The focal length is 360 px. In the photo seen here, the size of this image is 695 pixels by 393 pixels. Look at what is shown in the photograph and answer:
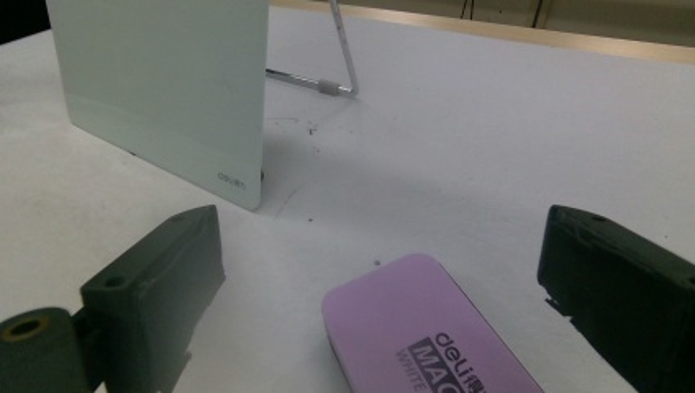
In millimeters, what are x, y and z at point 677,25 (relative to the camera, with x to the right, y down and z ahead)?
(1080, -561, 1156)

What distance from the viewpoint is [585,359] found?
14.1 centimetres

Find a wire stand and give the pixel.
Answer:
(345, 51)

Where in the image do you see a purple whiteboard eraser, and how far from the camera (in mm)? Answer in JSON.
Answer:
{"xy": [430, 333], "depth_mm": 121}

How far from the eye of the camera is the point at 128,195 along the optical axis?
0.734ft

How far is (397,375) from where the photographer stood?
112 millimetres

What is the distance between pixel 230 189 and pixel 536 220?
0.174 m

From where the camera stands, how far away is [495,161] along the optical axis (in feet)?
0.753

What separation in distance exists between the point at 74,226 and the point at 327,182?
150 millimetres

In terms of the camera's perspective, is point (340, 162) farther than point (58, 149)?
No

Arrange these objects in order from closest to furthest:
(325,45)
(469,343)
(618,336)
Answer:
(618,336), (469,343), (325,45)

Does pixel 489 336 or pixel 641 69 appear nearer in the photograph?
pixel 489 336

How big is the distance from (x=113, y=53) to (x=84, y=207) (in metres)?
0.102

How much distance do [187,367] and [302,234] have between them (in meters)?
0.081

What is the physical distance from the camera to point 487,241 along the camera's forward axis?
0.184m

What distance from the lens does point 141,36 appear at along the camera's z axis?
21.1 centimetres

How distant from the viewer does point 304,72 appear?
34.0 centimetres

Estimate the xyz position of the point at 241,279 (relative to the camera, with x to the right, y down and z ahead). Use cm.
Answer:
(-5.1, 4.0, 17.5)

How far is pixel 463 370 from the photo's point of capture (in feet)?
0.367
